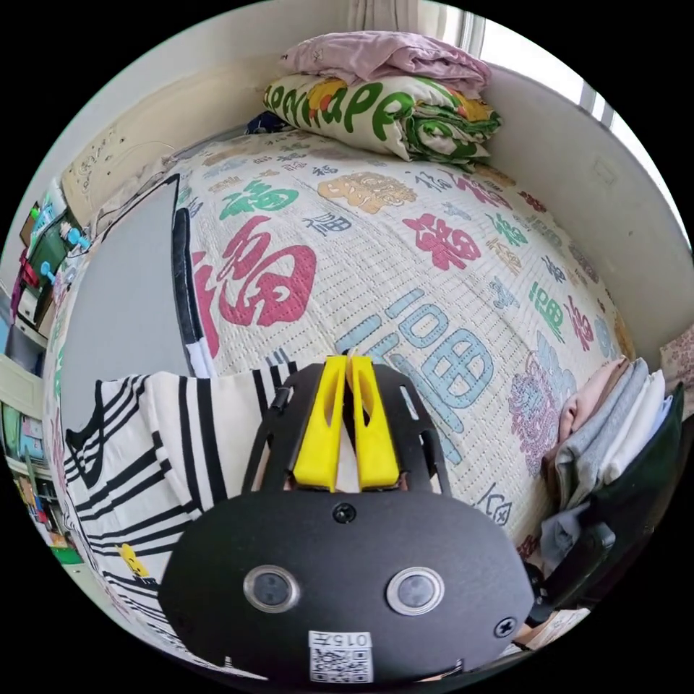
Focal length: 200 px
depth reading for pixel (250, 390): 24 centimeters.
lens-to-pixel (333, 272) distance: 30 centimeters.
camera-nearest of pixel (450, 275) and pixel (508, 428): Pixel (508, 428).
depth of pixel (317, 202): 39 centimeters.
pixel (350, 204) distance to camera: 39 centimeters.
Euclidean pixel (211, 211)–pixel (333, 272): 42 centimeters.
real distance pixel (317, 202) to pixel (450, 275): 33 centimeters.
